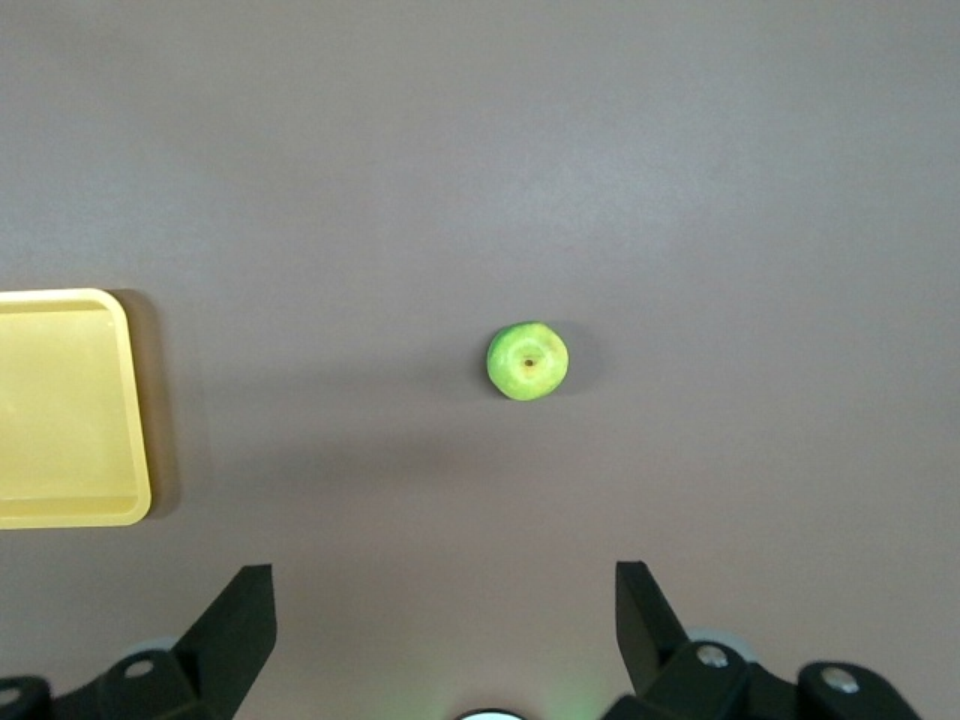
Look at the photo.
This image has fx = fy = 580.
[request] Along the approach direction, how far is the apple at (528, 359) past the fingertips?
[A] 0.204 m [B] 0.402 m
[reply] [B] 0.402 m
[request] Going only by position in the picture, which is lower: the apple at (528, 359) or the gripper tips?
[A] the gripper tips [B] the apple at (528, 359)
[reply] [A] the gripper tips
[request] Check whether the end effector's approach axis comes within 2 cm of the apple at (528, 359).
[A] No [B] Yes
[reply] [A] No
